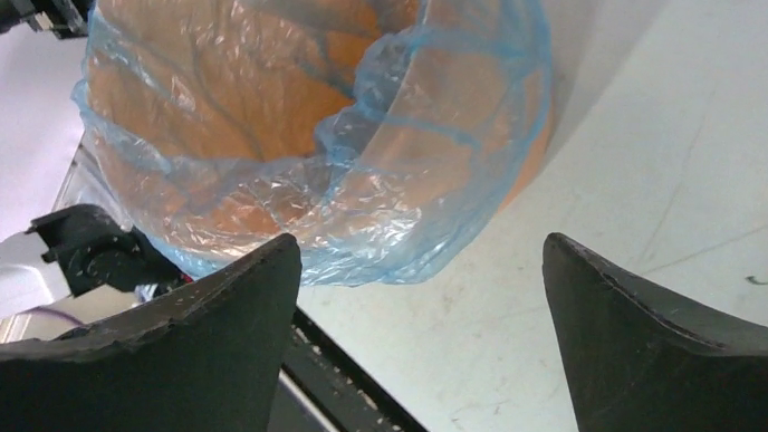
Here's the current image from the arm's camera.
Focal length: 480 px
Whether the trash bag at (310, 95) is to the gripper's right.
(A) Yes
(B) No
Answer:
B
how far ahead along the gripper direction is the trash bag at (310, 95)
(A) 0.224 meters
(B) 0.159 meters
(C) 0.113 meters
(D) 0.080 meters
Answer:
A
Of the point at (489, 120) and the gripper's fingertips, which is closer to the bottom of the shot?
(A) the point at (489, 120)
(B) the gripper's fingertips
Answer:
B
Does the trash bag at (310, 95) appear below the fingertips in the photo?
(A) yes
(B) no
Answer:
B
